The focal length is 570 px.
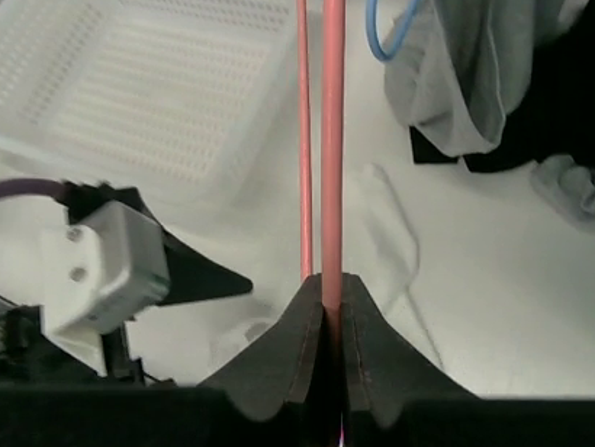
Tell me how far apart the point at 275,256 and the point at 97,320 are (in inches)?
11.93

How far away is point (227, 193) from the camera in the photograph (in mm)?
516

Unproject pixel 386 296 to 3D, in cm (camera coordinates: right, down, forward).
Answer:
(7.8, 6.4, 49.0)

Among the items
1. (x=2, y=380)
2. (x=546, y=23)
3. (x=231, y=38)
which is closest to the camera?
(x=2, y=380)

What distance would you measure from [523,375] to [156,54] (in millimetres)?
523

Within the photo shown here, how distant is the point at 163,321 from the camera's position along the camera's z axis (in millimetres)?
549

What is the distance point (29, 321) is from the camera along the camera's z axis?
0.29 meters

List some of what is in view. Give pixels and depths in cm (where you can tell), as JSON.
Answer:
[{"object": "pink hanger", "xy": [333, 83]}, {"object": "white basket", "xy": [119, 39], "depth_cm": 69.7}]

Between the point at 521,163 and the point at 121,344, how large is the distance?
0.36 metres

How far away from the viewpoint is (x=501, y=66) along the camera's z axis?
0.41 metres

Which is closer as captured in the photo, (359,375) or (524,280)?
(359,375)

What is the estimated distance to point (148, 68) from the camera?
0.67 metres

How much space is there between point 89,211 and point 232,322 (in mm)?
299

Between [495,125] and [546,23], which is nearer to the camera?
[495,125]

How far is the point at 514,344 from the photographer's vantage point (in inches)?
17.56

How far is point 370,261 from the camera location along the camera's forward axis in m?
0.51

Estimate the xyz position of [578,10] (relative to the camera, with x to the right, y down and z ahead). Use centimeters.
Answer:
(27.8, -21.1, 53.8)

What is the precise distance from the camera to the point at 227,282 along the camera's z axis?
0.39 metres
